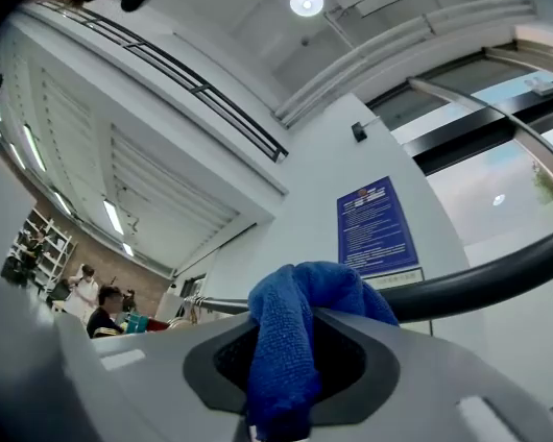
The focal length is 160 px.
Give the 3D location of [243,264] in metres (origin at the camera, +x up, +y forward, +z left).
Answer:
(-0.369, 1.320, 0.287)

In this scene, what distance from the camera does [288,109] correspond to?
2.578 m

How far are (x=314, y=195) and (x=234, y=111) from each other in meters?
1.712

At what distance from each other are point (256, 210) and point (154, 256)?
3993 millimetres

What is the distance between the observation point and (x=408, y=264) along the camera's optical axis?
374 mm

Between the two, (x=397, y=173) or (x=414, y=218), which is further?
(x=397, y=173)

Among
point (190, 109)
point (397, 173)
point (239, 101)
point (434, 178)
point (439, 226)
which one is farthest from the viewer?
point (239, 101)

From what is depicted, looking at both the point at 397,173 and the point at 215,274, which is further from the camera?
the point at 215,274

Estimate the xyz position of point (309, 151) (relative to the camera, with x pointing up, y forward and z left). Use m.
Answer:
(0.738, 1.574, -0.334)

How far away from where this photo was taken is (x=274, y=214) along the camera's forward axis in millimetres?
1319

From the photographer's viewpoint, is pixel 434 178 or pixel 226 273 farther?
pixel 226 273

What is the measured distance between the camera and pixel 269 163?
4.523 feet

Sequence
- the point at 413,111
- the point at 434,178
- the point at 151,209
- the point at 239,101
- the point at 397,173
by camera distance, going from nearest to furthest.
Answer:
the point at 397,173 → the point at 434,178 → the point at 413,111 → the point at 151,209 → the point at 239,101

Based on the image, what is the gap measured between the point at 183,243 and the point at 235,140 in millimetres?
2368

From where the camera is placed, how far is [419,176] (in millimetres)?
485

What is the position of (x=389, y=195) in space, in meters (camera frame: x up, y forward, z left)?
(0.116, 0.560, -0.472)

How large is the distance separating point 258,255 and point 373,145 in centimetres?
110.8

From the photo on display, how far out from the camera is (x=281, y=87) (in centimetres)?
245.1

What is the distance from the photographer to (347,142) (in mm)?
1076

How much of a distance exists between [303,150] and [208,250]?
200.7 cm

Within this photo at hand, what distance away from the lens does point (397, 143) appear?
0.678m

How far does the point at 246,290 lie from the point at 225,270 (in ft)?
2.019

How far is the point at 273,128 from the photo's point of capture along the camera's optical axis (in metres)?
2.526
